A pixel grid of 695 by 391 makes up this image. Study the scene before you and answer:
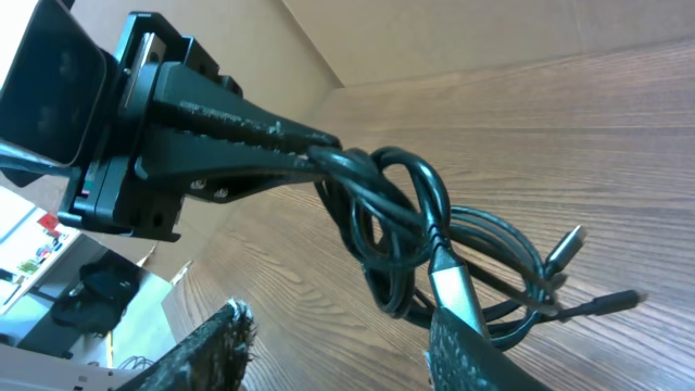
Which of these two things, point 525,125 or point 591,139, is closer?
point 591,139

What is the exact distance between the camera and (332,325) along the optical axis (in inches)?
20.59

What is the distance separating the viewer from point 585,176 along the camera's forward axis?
1.404 feet

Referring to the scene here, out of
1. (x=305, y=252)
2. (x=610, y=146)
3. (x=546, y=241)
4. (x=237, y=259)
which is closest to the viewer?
(x=546, y=241)

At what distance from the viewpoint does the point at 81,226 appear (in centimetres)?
14.0

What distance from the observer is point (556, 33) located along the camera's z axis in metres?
0.561

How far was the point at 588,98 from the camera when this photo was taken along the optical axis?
50.1cm

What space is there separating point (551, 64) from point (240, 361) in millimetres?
683

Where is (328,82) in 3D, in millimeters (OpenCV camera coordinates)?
(-52, -362, 1141)

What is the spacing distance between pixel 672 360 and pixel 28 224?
4.069 metres

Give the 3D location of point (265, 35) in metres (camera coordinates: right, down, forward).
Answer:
(-0.228, -0.456, 1.011)

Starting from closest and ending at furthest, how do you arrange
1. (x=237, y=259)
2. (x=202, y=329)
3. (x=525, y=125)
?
(x=202, y=329)
(x=525, y=125)
(x=237, y=259)

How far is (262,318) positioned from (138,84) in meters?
0.560

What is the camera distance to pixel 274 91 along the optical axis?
1.055 meters

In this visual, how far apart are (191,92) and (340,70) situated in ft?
3.151

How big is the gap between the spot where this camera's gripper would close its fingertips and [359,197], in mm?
61

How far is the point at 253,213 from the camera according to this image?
92.9cm

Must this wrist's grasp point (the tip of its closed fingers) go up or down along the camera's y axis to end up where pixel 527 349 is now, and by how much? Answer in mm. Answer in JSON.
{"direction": "down", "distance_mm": 121}

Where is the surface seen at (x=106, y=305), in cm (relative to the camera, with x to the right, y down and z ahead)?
(-216.3, 102.0, 318.1)

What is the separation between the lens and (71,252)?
10.376 feet

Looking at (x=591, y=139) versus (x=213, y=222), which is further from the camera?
(x=213, y=222)

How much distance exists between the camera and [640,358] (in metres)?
0.295

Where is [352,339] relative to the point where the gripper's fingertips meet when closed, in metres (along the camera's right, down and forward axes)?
(0.011, 0.166, 0.391)

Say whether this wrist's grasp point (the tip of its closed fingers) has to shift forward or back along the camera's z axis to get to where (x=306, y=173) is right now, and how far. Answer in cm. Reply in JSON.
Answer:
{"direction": "forward", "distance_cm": 5.8}

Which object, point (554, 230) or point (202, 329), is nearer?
point (202, 329)

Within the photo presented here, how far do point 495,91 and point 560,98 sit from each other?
0.406 ft

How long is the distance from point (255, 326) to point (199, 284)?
1.015ft
